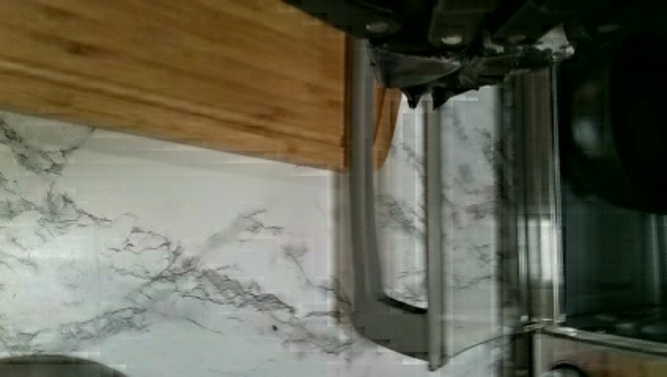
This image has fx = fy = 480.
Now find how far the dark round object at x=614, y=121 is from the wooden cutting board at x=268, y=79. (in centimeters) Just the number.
27.4
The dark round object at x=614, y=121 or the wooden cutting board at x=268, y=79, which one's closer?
wooden cutting board
